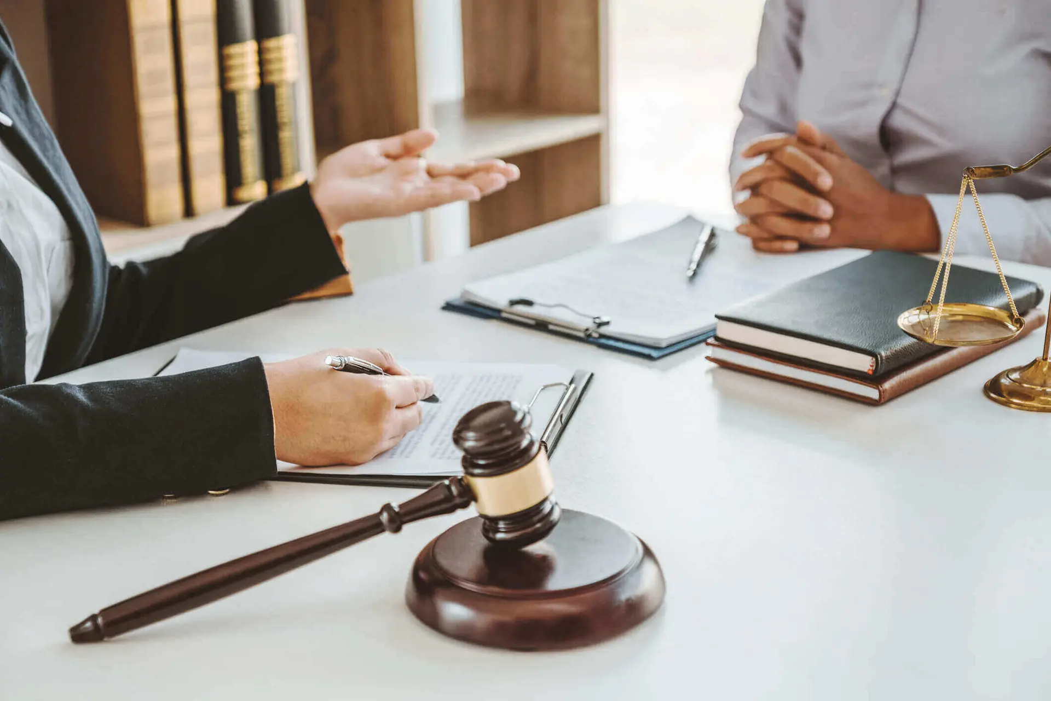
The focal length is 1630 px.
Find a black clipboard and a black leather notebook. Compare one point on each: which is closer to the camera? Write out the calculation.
Black clipboard: pixel (431, 480), depth ≈ 88.7 cm
Black leather notebook: pixel (861, 311), depth ≈ 103.7 cm
Comparison: 88.7 < 103.7
Answer: black clipboard
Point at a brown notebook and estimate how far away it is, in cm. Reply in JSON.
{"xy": [853, 381], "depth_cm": 97.9}
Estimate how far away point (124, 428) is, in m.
0.881
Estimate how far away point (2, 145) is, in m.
1.165
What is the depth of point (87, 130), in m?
1.509
